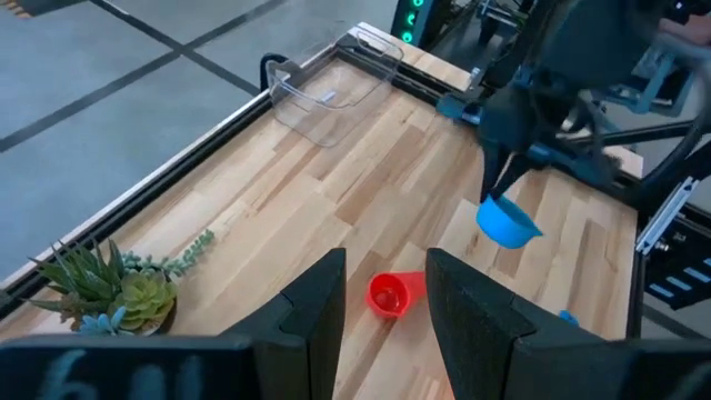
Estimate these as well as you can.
Q: If the gripper swept sideways toward the light blue cup seen at (507,226), which of its sides, right or left, would the gripper reach first, as seen from the camera?
A: Left
Q: In a mirror-image copy of this photo, is the light blue cup seen at (507,226) to the right or left of the plant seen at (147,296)?
A: Left
Q: Would the plant have to shift left in the image to move horizontally toward the red cup seen at (396,288)?
A: No
